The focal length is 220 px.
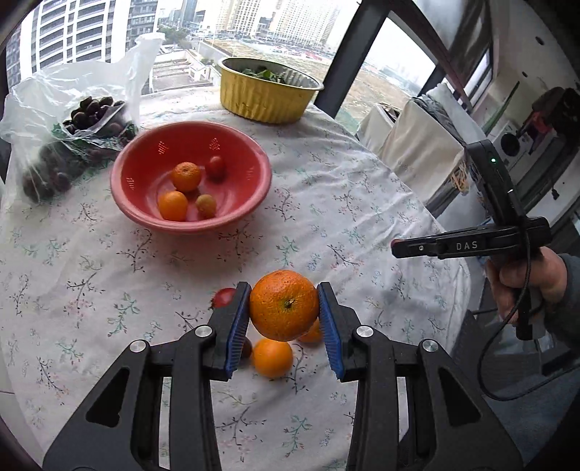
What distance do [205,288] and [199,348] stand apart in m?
0.162

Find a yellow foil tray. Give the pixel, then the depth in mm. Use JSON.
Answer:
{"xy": [268, 94], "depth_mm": 369}

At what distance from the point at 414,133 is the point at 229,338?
3.327ft

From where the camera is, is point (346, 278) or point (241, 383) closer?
point (241, 383)

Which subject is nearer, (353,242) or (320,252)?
(320,252)

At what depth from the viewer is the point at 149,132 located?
9.71 inches

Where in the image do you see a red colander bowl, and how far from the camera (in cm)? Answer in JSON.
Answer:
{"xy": [253, 174], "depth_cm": 28.1}

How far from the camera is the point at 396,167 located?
2.945 ft

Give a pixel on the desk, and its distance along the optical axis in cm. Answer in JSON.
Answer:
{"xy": [326, 203], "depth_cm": 35.2}

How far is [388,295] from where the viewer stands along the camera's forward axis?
0.278 m

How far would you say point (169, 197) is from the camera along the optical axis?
0.228 meters

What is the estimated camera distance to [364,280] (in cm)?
28.0

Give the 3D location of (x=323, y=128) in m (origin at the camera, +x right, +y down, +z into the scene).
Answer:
(0.099, -0.255, 0.501)

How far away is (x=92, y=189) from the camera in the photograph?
23.1 centimetres

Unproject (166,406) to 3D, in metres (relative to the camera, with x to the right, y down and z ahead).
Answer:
(-0.104, 0.156, 0.134)

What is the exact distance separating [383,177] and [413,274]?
232 millimetres

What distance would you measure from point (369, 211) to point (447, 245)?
219mm

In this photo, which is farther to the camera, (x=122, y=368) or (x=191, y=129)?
(x=191, y=129)

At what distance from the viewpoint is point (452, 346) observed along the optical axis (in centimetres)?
26.5

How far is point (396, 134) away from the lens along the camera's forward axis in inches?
32.97
